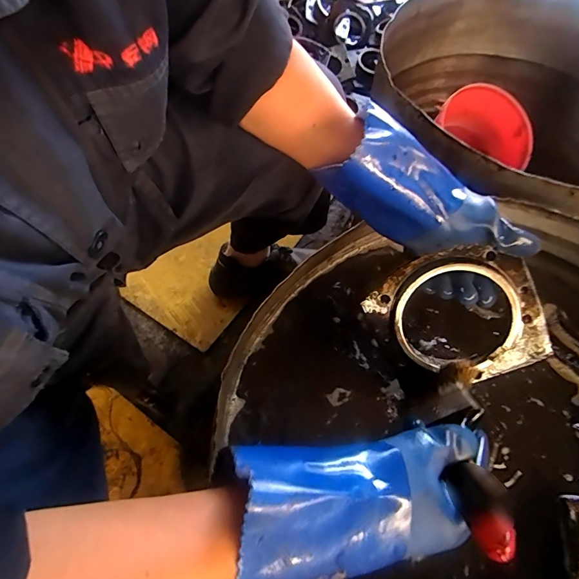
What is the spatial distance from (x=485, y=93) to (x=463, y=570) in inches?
27.61

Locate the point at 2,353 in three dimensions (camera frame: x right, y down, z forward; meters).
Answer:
(-0.133, 0.030, 0.172)

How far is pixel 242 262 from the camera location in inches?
28.67

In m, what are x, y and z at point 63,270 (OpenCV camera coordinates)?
(-0.139, -0.012, 0.229)

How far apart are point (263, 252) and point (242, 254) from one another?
0.136 feet

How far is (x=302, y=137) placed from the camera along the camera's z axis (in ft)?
1.125

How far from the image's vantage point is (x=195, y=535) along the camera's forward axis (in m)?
0.203

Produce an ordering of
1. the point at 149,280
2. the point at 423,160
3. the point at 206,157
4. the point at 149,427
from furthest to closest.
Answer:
1. the point at 149,280
2. the point at 149,427
3. the point at 206,157
4. the point at 423,160

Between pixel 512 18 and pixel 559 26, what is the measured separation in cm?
9.3

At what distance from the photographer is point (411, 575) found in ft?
1.167

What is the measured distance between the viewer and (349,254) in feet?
1.677

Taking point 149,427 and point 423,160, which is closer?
point 423,160

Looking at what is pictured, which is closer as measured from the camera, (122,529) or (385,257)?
(122,529)

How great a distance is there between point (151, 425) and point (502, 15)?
1.080 meters

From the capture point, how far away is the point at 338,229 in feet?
3.000

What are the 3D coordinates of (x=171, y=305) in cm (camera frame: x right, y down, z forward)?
(-25.2, 3.5, 79.7)

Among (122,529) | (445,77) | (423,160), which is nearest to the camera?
(122,529)

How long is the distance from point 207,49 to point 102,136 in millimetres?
115

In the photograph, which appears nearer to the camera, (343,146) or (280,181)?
(343,146)

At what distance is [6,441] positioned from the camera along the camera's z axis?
283mm

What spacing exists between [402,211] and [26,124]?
0.267 m

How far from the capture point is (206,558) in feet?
0.648

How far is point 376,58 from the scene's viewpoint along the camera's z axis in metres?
1.147
